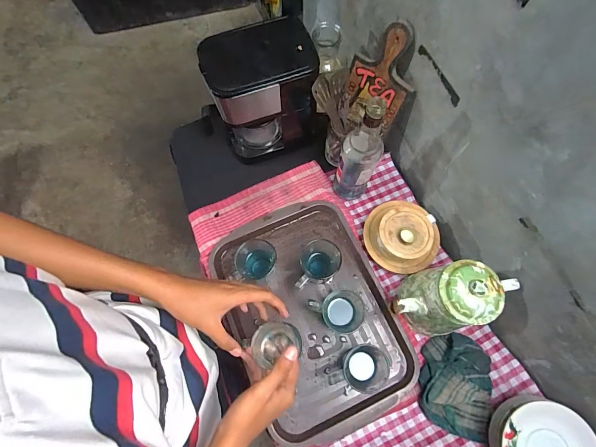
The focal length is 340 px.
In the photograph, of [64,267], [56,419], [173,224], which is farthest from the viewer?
[173,224]

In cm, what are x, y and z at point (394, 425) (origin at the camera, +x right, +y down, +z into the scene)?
(17.8, 37.0, 62.7)

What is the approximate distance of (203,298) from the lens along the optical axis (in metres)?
0.416

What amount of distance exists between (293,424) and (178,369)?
12.14 inches

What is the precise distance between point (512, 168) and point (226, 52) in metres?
0.499

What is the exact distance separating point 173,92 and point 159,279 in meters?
1.543

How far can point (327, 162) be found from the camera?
788 millimetres

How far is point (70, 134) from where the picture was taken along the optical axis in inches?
63.60

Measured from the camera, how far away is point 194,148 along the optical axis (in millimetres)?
800

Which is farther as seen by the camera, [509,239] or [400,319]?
[400,319]

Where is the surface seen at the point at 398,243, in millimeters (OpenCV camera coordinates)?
(187, 37, 627)

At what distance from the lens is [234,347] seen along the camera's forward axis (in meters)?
0.440

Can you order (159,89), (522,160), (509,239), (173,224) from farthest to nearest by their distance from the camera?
1. (159,89)
2. (173,224)
3. (509,239)
4. (522,160)

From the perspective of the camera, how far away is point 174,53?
1.815m

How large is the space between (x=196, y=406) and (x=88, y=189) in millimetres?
1449

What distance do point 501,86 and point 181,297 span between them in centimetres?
49.9

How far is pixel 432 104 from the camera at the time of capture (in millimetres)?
616

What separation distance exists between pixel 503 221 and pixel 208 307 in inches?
19.03

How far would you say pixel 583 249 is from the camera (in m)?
0.436

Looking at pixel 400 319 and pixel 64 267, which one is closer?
pixel 64 267

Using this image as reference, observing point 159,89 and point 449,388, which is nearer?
point 449,388

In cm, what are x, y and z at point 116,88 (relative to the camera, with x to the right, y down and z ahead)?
(-92.7, -68.7, 172.9)

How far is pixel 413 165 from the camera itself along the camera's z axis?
0.756 meters
